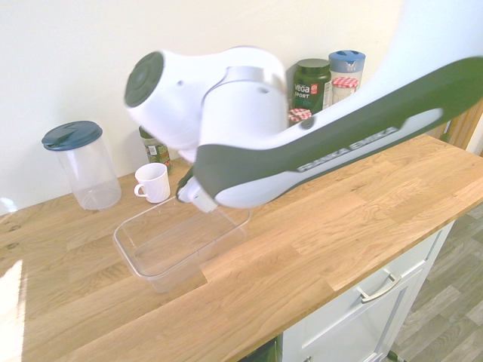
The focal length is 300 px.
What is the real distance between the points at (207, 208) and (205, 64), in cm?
26.4
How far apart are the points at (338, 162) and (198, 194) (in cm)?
26.9
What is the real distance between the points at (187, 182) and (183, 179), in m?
0.011
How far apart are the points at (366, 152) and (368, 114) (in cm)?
4.7
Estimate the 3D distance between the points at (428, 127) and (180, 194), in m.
0.349
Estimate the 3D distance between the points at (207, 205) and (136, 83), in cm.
24.5
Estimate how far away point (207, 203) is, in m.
0.514
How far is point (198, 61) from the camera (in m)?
0.329
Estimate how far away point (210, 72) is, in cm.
31.8
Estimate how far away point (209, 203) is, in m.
0.517
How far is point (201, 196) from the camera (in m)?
0.491
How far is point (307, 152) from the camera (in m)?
0.249
